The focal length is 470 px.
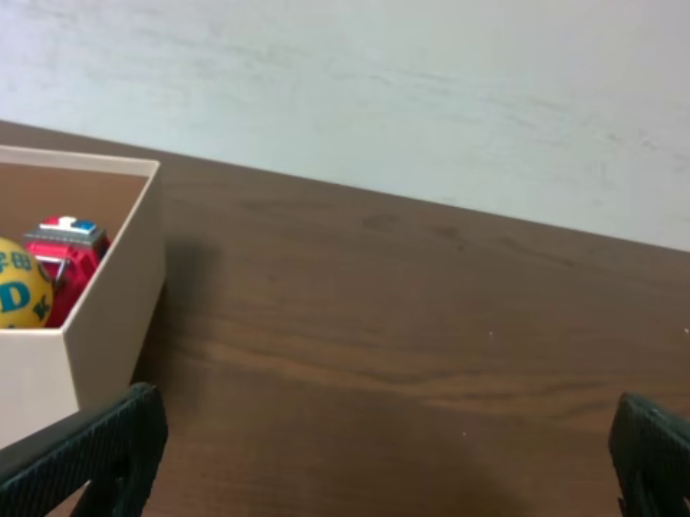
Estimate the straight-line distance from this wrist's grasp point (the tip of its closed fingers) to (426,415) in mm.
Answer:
236

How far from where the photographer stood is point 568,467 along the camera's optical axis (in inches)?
11.49

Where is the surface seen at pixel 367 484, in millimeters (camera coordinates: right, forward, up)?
(13, 267, -130)

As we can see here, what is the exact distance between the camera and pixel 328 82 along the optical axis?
55.1 cm

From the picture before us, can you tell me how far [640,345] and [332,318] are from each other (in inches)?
11.35

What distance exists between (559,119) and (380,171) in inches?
8.97

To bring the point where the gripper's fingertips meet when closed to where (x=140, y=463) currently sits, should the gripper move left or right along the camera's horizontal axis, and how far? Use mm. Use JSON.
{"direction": "left", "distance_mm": 46}

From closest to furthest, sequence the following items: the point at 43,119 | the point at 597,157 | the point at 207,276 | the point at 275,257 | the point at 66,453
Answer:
the point at 66,453, the point at 207,276, the point at 275,257, the point at 597,157, the point at 43,119

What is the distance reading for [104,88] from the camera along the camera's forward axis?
23.17 inches

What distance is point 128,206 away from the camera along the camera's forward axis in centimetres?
34.4

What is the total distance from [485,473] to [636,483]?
0.728 feet

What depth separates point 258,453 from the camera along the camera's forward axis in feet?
0.904

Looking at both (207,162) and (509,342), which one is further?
(207,162)

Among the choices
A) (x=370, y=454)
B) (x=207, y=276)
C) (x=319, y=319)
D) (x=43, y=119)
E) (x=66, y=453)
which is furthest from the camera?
(x=43, y=119)

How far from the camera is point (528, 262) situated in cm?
51.6

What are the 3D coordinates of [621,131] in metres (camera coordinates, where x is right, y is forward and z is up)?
(0.337, 0.540, 0.155)

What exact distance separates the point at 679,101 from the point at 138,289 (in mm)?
600

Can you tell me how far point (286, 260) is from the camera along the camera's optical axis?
44.8 cm

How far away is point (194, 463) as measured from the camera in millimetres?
266

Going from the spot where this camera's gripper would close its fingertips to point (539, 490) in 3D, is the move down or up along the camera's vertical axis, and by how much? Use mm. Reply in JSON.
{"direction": "down", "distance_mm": 108}

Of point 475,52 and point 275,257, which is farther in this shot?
point 475,52

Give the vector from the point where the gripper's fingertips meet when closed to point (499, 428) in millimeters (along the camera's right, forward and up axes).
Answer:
(99, 217, -82)

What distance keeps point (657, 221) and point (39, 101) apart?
0.814m

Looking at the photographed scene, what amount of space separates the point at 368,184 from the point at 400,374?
324mm

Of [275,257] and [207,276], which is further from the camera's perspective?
[275,257]

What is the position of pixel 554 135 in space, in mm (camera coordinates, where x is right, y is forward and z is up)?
(257, 552, 151)

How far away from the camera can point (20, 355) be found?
0.194 meters
